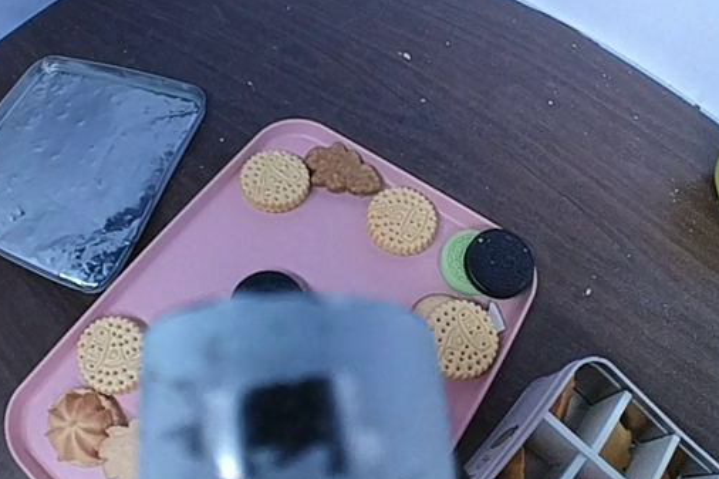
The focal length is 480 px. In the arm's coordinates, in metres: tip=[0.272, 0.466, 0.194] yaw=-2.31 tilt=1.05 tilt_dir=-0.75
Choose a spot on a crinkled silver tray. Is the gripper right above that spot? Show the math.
Crinkled silver tray: pixel (57, 185)
Going straight down, the gripper lands at: (311, 464)
Error right in the image ≈ -0.189 m
Error up in the image ≈ 0.182 m
Image right, in the arm's axes = (cos(yaw), sin(yaw)) = (cos(-2.31), sin(-2.31)) = (-0.674, -0.739)
Image up, in the arm's axes = (-sin(yaw), cos(yaw)) = (0.739, -0.674)
Move = error right × image right + error up × image up = -0.189 × (-0.674, -0.739) + 0.182 × (0.739, -0.674) = (0.262, 0.017) m
Target = tip + move = (0.272, 0.466) + (0.262, 0.017) = (0.534, 0.483) m
Distance to move = √(0.262² + 0.017²) = 0.263 m
Lined up (within 0.02 m)? 0.263 ≥ 0.02, so no
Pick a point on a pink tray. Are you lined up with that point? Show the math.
Pink tray: pixel (195, 262)
Going straight down, the gripper lands at: (311, 464)
Error right in the image ≈ -0.073 m
Error up in the image ≈ 0.124 m
Image right, in the arm's axes = (cos(yaw), sin(yaw)) = (cos(-2.31), sin(-2.31)) = (-0.674, -0.739)
Image up, in the arm's axes = (-sin(yaw), cos(yaw)) = (0.739, -0.674)
Move = error right × image right + error up × image up = -0.073 × (-0.674, -0.739) + 0.124 × (0.739, -0.674) = (0.141, -0.030) m
Target = tip + move = (0.272, 0.466) + (0.141, -0.030) = (0.413, 0.436) m
Distance to move = √(0.141² + (-0.030)²) = 0.144 m
Lined up (within 0.02 m)? 0.144 ≥ 0.02, so no
